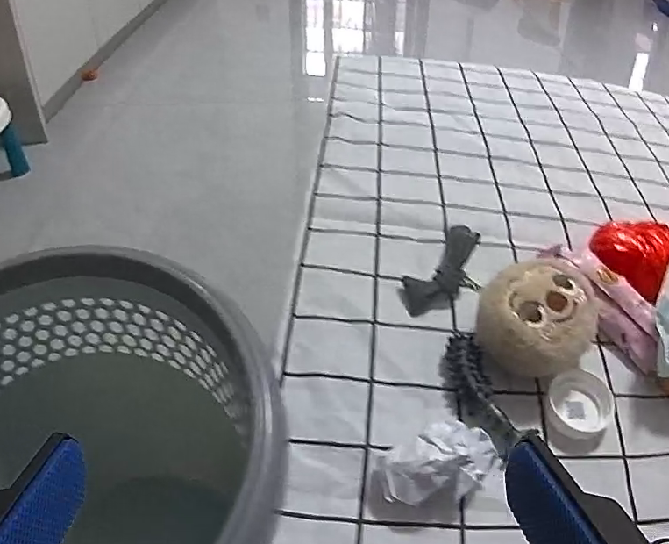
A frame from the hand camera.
| Distance (the dark comb near column 472, row 382, the round beige plush near column 533, row 321) (centimetres) | 4.6 |
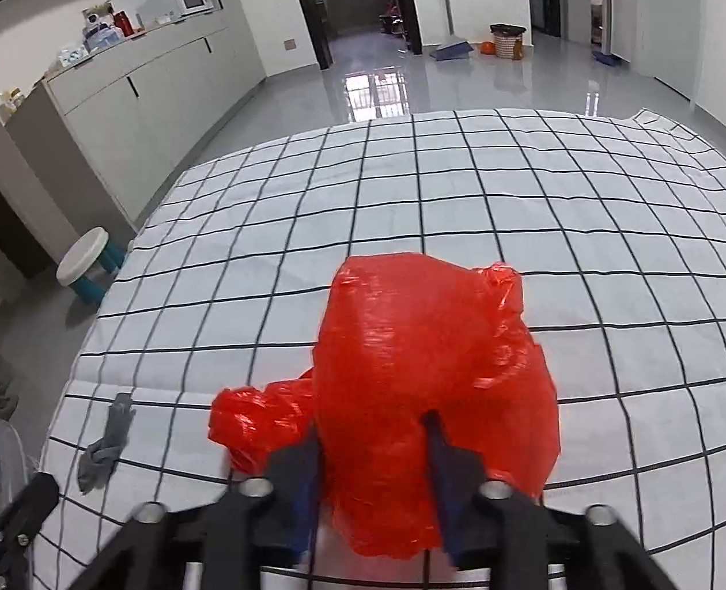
| Distance (the crumpled red plastic bag near column 431, row 363, the white checked sheet near column 632, row 271) (centimetres) | 17.2 |
